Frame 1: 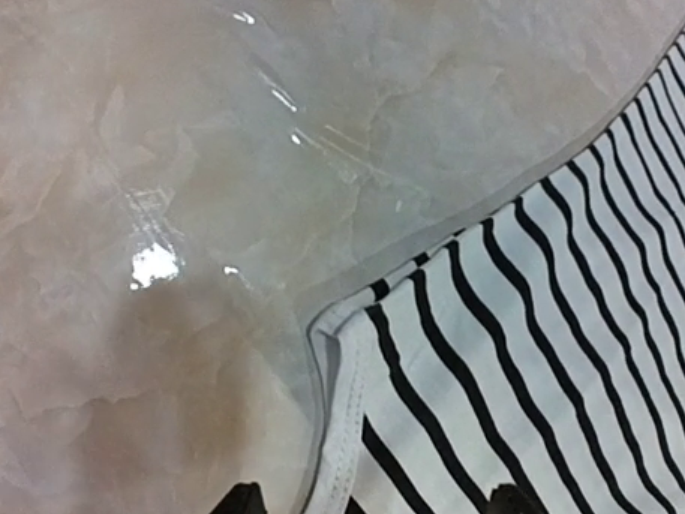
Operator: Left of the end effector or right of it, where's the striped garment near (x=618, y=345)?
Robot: Right
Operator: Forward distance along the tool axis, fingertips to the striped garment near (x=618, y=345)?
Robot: 10.6cm
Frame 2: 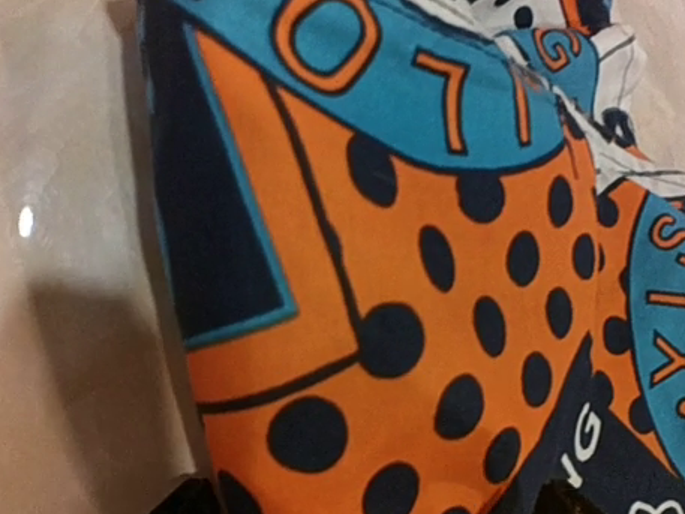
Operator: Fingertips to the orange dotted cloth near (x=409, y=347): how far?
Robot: 3.8cm
